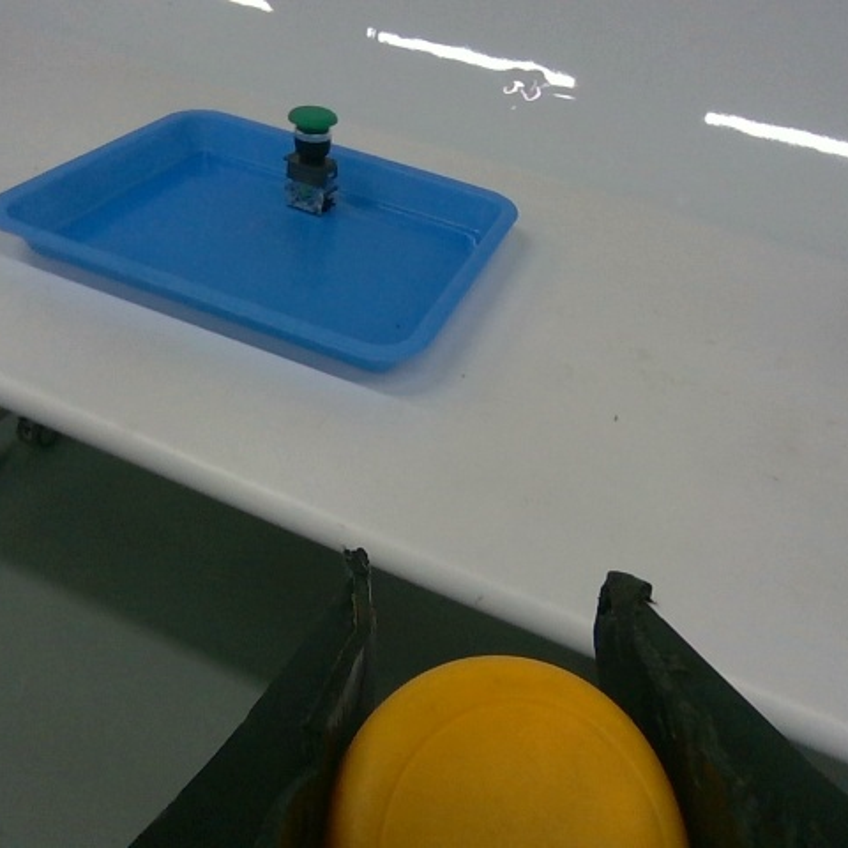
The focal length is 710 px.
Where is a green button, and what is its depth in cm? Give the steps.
Pixel: (311, 119)
Endpoints: (290, 120), (336, 120)
Size in pixels = 336 - 290 = 46 px
Real size ≈ 3.4 cm
Distance = focal length · real size / size in pixels = 710 · 3.4 / 46 = 52.5 cm
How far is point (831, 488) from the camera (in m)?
0.432
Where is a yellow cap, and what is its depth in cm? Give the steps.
Pixel: (497, 751)
Endpoints: (347, 752), (652, 752)
Size in pixels = 652 - 347 = 305 px
Real size ≈ 3.2 cm
Distance = focal length · real size / size in pixels = 710 · 3.2 / 305 = 7.4 cm
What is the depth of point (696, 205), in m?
0.684
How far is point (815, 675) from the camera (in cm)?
33.5
